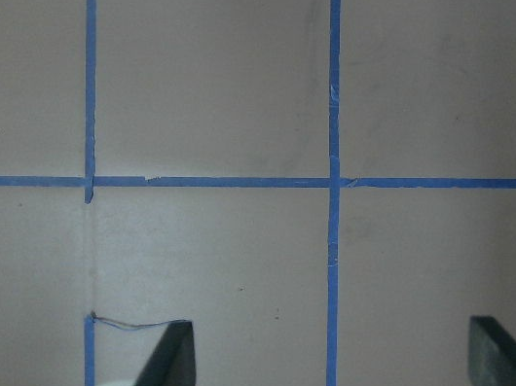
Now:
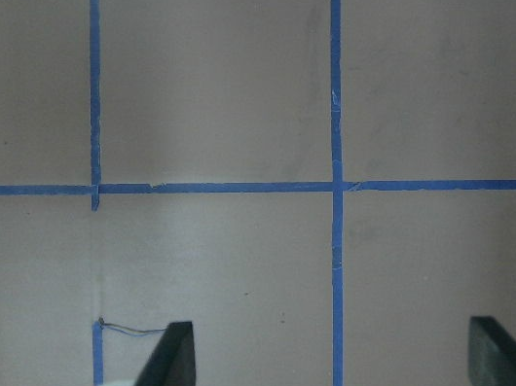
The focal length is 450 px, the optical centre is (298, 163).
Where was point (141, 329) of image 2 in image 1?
[134, 323]
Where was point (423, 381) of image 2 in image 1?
[418, 380]
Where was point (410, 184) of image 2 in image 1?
[407, 181]
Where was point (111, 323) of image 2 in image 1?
[103, 317]
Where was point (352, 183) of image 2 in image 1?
[350, 179]
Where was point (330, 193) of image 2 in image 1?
[327, 190]
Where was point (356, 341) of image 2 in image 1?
[351, 339]
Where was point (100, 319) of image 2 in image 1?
[92, 313]
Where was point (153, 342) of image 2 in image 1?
[148, 339]
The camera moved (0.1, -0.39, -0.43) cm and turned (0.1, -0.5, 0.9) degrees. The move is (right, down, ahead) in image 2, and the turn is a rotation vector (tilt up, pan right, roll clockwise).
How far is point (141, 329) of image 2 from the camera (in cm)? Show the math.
In image 1: (134, 323)
Lens distortion: small
With the camera's turn undone = (134, 323) rotated by (-0.1, 0.5, -0.9) degrees = (141, 326)
Disparity in y = 326 - 329 = -3 px, too small to triangulate
Estimated depth: about 46.3 cm
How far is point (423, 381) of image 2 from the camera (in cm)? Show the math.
In image 1: (418, 380)
Lens distortion: small
With the camera's turn undone = (418, 380) rotated by (-0.1, 0.5, -0.9) degrees = (426, 380)
Disparity in x = 426 - 423 = 3 px, too small to triangulate
Estimated depth: about 46.7 cm
